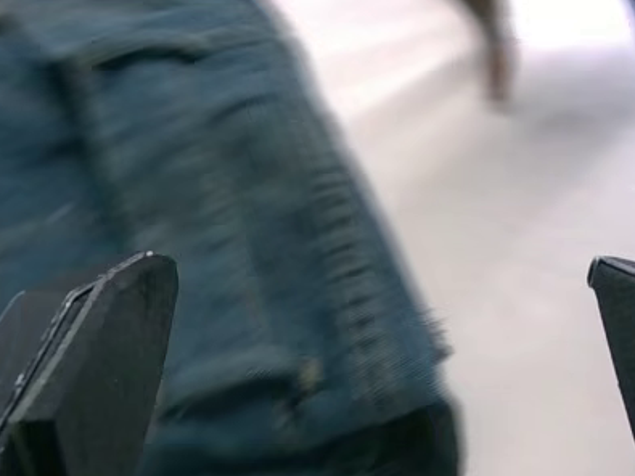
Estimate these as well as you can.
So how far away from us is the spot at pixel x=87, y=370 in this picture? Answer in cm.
~7 centimetres
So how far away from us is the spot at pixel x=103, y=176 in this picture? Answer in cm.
~24 centimetres
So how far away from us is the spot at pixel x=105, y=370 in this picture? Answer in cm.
~7 centimetres
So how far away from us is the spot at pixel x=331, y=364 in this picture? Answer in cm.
~19 centimetres
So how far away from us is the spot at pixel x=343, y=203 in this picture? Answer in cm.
~23 centimetres
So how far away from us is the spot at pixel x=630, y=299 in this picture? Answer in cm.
~9 centimetres
